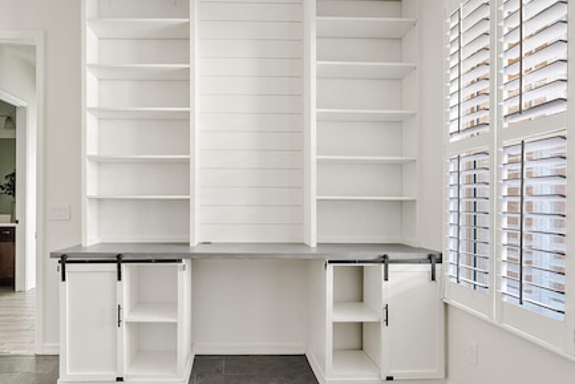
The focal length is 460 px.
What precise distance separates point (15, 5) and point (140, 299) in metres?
2.39

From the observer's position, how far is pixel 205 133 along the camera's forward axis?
11.1ft

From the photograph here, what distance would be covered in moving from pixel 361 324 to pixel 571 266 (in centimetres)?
180

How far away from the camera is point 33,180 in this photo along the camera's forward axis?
5.72 metres

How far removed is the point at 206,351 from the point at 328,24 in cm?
250

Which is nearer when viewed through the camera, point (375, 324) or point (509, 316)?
point (509, 316)

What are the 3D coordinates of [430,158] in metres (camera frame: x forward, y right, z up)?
(3.12, 0.92, 0.22)

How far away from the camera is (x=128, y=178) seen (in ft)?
10.9

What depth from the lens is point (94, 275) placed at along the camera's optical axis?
2684mm

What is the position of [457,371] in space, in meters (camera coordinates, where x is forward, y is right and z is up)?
(2.82, 0.98, -1.04)

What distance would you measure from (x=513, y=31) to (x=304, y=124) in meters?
1.44

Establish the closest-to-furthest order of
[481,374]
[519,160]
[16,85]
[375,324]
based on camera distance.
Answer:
[519,160]
[481,374]
[375,324]
[16,85]

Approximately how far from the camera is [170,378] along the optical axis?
2751 mm

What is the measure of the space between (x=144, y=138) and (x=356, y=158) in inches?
60.2

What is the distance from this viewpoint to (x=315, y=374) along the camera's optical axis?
310 cm

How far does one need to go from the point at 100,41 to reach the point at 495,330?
3110 mm

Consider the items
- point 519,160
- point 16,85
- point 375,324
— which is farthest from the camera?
point 16,85

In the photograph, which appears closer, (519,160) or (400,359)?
(519,160)

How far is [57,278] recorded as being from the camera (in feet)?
10.8

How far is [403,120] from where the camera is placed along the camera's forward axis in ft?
11.4

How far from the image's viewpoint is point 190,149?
10.1ft

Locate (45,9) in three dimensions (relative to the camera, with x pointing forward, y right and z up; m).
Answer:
(3.32, -1.82, 1.37)

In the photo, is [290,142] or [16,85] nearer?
[290,142]
